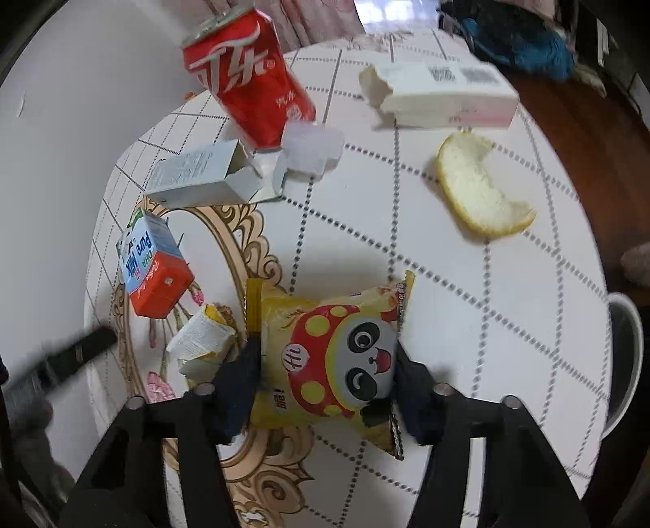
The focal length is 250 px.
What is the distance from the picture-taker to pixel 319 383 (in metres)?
0.092

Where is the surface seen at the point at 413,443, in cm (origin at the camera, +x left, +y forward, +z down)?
(-5.3, 11.5, 9.8)

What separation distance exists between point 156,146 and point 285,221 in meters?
0.271

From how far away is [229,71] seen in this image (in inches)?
4.17

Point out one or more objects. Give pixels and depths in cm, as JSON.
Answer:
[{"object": "yellow panda-print snack bag", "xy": [331, 358], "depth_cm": 9.2}, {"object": "white checked tablecloth", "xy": [365, 252], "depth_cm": 14.9}]

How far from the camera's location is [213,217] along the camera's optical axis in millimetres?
190

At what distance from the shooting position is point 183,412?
0.203ft

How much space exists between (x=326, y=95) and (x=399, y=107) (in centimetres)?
8.6

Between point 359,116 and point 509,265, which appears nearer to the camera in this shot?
point 509,265

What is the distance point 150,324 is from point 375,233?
0.694ft

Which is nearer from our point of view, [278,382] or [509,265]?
[278,382]

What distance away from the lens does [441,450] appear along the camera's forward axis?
0.160 ft

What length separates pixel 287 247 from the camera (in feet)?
0.540

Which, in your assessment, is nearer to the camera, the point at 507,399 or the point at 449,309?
the point at 507,399

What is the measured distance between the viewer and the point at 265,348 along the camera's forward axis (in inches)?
4.01

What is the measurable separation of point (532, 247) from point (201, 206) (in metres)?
0.256

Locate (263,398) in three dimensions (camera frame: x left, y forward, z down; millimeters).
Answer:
(27, 101, 55)

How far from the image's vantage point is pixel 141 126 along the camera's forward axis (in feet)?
1.777
